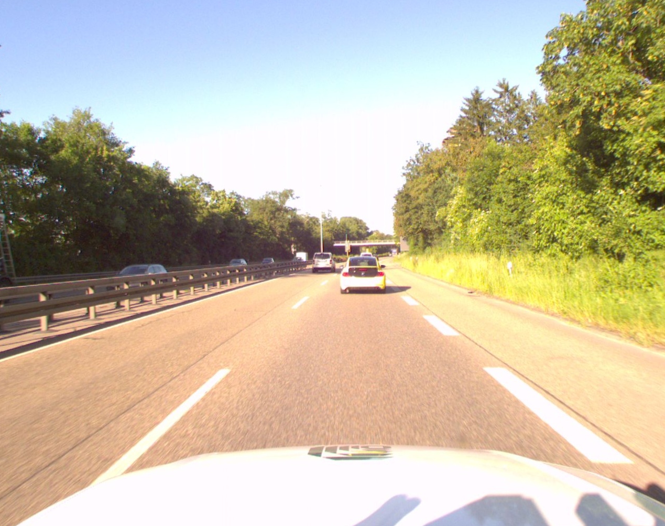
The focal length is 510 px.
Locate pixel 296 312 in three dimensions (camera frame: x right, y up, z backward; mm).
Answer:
(-959, -1282, -13547)

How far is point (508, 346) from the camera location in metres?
8.33

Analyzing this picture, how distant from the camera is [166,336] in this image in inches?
382

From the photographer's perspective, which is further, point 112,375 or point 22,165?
point 22,165

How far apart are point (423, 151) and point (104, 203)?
35.8 m

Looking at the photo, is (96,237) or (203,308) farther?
(96,237)

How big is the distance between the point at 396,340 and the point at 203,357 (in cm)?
333

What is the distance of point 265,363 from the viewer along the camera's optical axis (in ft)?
23.6

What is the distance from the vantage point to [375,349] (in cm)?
816

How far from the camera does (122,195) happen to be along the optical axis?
42.8 meters

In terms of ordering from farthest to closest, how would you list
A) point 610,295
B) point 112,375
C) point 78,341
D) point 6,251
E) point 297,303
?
point 6,251 > point 297,303 > point 610,295 > point 78,341 > point 112,375

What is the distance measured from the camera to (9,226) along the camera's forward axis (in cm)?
2198

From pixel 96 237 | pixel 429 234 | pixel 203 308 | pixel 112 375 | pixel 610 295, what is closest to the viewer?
pixel 112 375

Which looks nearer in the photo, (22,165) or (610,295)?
(610,295)

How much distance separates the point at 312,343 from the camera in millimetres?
8859

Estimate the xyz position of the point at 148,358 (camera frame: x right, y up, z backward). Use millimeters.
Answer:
(-2754, -1408, -7703)

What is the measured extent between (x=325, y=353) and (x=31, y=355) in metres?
4.55

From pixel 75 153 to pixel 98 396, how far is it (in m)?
41.5

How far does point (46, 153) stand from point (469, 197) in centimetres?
3362

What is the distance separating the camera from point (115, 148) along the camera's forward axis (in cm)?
4764

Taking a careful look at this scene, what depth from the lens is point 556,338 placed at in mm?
9019

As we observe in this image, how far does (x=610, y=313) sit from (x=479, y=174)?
24181mm

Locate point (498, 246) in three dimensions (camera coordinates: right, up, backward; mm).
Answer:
(9507, 960, -28871)
